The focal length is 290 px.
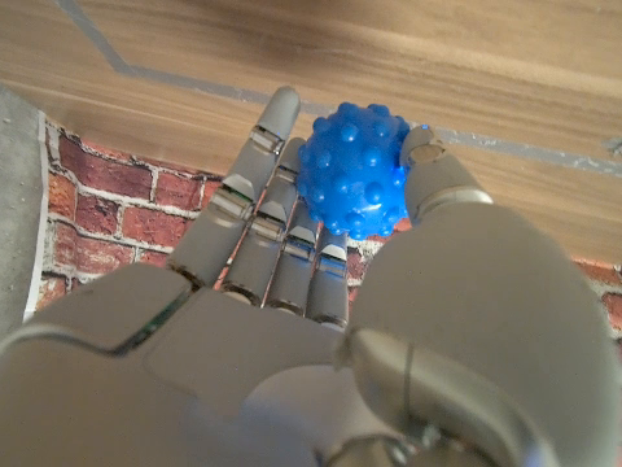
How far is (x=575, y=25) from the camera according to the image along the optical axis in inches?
5.90

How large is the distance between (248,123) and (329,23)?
162 millimetres

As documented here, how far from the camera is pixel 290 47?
0.204 metres

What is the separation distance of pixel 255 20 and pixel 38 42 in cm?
23.0

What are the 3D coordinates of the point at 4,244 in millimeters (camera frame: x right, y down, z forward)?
(-442, 15, 407)

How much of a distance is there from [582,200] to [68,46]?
0.527 m

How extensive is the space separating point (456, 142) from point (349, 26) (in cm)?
14.4

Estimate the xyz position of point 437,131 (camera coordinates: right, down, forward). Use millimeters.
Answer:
(110, -82, 257)

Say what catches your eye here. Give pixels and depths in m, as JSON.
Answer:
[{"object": "blue spiky stress ball", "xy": [354, 169], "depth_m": 0.122}]

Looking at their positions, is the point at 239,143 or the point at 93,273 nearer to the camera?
the point at 239,143

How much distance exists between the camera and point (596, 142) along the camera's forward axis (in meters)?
0.226

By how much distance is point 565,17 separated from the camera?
0.148 metres

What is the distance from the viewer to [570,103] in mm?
197

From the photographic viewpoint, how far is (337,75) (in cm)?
22.0

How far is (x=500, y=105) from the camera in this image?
0.698 feet

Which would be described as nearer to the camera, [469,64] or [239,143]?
[469,64]

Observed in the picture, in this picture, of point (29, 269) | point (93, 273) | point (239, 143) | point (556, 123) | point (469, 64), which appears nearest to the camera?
point (469, 64)

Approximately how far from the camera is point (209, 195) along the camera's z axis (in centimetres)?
55.6
